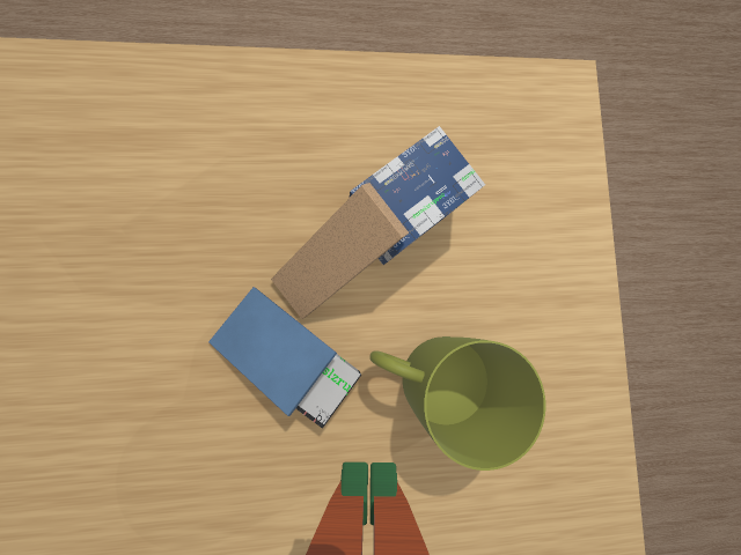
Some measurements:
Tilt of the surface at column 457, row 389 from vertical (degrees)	90
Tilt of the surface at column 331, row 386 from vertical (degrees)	90
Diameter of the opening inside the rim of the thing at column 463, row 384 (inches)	4
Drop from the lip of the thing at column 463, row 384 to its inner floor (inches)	4
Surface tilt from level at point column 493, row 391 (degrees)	87
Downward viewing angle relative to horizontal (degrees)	82
